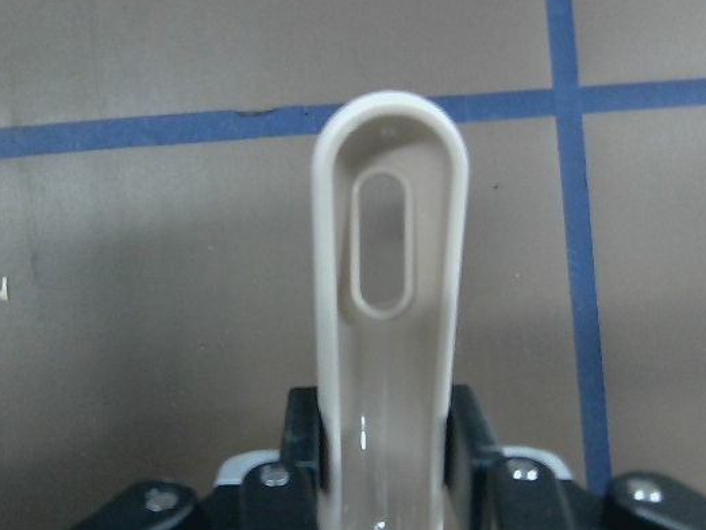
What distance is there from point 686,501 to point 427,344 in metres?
0.063

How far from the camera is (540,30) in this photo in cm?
22.6

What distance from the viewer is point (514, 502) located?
0.330 feet

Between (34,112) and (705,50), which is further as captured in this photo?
(705,50)

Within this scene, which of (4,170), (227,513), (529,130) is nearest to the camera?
(227,513)

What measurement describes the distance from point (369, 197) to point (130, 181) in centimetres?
8.1

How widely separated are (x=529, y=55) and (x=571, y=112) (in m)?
0.025

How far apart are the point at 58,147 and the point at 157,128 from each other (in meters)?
0.033

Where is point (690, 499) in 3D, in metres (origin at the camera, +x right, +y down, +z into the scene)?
(0.054, 0.037, 0.101)

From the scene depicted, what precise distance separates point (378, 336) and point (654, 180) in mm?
137

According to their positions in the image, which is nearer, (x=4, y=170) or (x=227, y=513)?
(x=227, y=513)

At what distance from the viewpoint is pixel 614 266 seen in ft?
0.760

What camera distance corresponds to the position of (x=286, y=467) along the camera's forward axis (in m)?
0.112

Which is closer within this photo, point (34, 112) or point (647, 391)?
point (34, 112)

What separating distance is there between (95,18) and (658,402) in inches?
9.48

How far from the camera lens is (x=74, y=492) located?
21.2 centimetres

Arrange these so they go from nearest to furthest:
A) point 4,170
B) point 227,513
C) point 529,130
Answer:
point 227,513
point 4,170
point 529,130

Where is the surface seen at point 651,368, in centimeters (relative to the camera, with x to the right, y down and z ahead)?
(11.0, 3.8, 23.4)

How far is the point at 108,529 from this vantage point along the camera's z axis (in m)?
0.094

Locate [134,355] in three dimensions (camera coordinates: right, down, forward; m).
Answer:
(-0.074, 0.031, 0.213)

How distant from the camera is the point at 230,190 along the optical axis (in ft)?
0.705

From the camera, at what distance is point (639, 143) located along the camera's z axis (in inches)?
9.11

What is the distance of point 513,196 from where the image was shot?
0.743 ft
